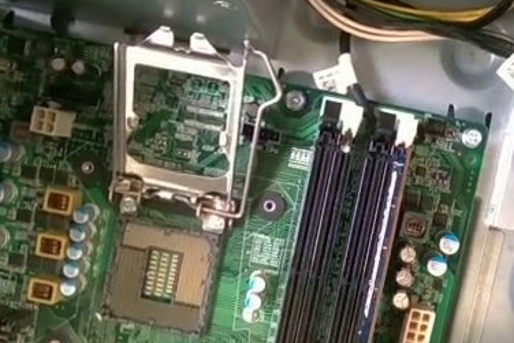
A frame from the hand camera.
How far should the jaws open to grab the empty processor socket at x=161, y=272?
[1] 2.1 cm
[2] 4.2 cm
[2]
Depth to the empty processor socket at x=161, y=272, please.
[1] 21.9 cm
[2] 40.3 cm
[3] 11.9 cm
[1]
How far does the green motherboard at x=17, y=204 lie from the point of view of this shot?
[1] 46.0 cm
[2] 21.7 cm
[2]
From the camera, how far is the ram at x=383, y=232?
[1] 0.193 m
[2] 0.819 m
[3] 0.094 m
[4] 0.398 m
[1]
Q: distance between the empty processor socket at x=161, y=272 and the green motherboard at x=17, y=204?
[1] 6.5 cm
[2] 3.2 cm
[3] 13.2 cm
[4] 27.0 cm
[1]
